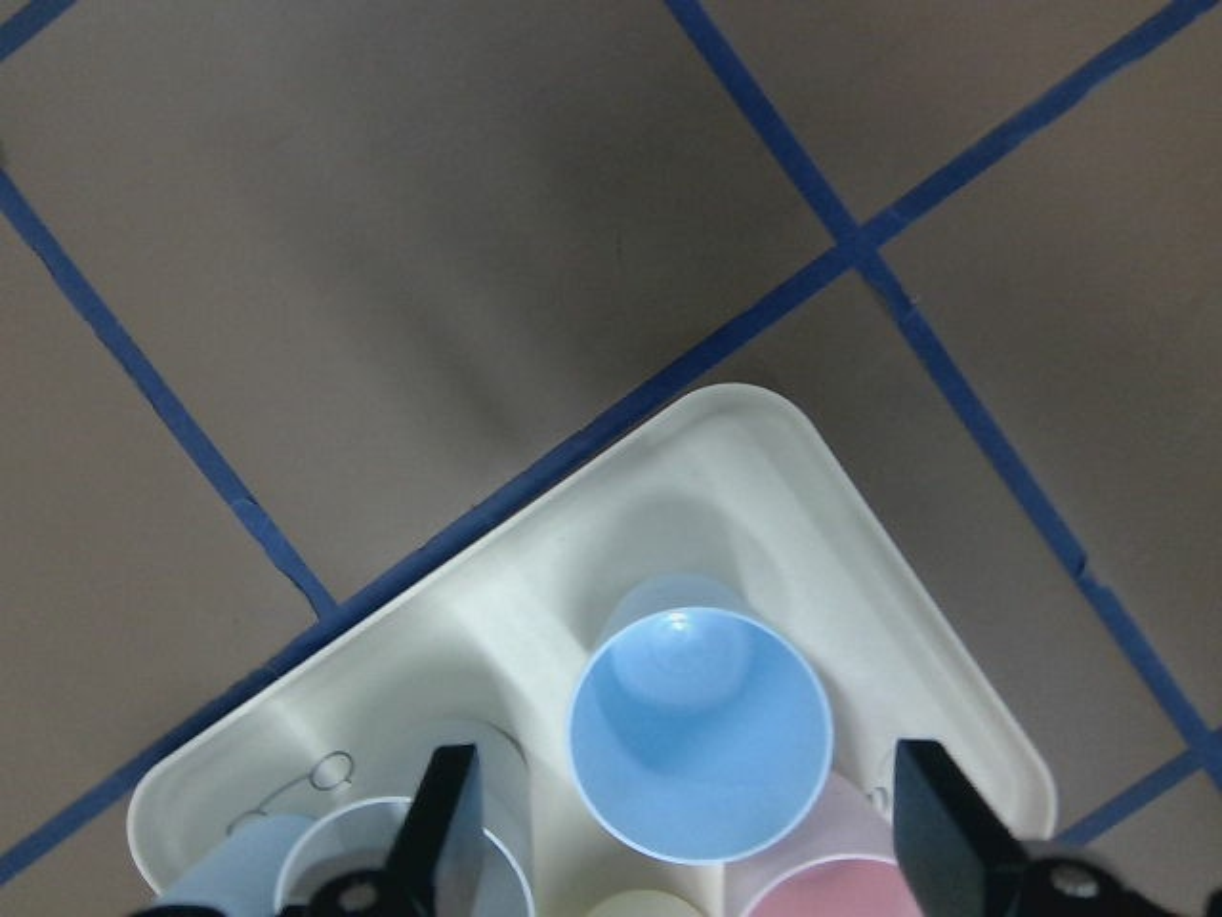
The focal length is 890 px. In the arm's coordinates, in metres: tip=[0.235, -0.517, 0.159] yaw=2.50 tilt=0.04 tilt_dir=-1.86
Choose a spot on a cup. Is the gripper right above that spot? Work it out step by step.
Cup: pixel (697, 715)
Where the gripper would land: (662, 602)
Error right in the image: about 0.013 m
Error up in the image: about -0.053 m
Image right, in the arm's axes = (cos(yaw), sin(yaw)) = (cos(2.50), sin(2.50)) = (-0.801, 0.598)
Image up, in the arm's axes = (-sin(yaw), cos(yaw)) = (-0.598, -0.801)
Move = error right * image right + error up * image up = 0.013 * (-0.801, 0.598) + (-0.053) * (-0.598, -0.801) = (0.021, 0.050) m
Target = tip + move = (0.235, -0.517) + (0.021, 0.050) = (0.256, -0.467) m
Length of the move = sqrt(0.021^2 + 0.050^2) = 0.054 m
Lined up (within 0.02 m)? 0.054 >= 0.02, so no
